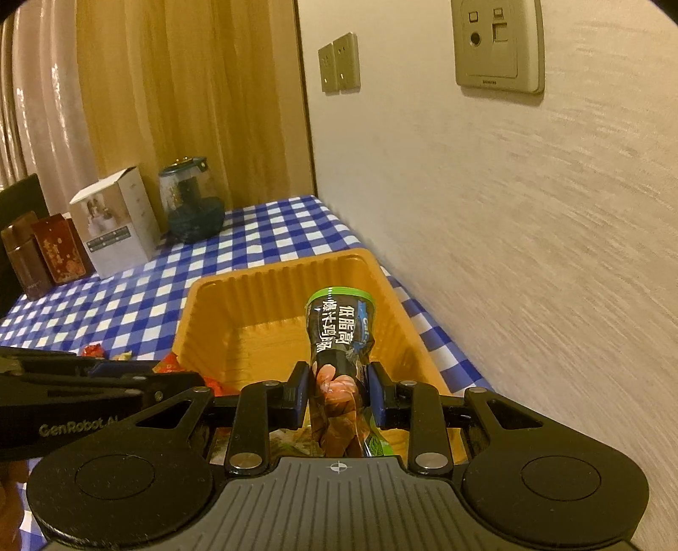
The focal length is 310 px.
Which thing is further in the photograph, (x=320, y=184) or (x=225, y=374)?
(x=320, y=184)

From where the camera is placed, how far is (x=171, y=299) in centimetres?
44.9

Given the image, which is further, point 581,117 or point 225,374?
point 225,374

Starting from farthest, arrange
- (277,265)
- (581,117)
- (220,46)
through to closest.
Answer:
(220,46) → (277,265) → (581,117)

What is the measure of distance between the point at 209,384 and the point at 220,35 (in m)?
0.683

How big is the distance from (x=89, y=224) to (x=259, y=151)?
408 mm

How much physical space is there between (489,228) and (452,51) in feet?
0.505

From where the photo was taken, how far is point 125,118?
500 mm

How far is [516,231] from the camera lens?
203mm

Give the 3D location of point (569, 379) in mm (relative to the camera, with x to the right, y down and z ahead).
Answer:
(165, 61, 176)

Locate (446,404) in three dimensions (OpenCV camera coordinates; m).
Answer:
(0.033, 0.033, 0.087)

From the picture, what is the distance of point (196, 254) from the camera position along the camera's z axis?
1.855 ft

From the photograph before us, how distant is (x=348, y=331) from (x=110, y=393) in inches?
4.38

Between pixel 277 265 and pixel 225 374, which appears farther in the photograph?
pixel 277 265

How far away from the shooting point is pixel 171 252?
586 millimetres

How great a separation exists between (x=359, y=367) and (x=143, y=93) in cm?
72.2

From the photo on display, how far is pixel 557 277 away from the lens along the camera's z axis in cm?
17.5

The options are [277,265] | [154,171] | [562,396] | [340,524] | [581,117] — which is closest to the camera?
[340,524]

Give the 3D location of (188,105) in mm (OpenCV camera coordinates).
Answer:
(-323, -406, 543)

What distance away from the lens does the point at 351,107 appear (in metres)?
0.422

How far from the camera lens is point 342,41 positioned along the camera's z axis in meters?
0.354

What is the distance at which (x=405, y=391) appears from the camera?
0.320 feet

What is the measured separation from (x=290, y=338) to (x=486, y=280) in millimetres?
217
